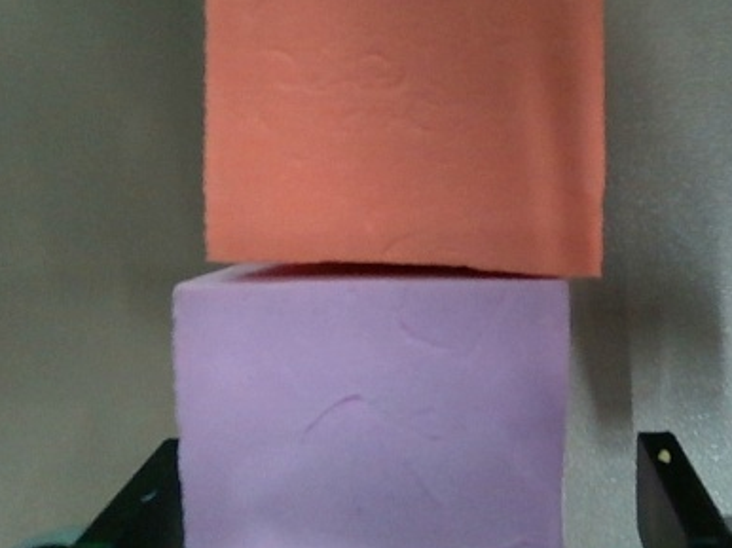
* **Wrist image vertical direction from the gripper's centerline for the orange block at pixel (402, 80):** Up
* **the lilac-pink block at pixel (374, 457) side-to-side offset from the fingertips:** 0.005 meters to the left
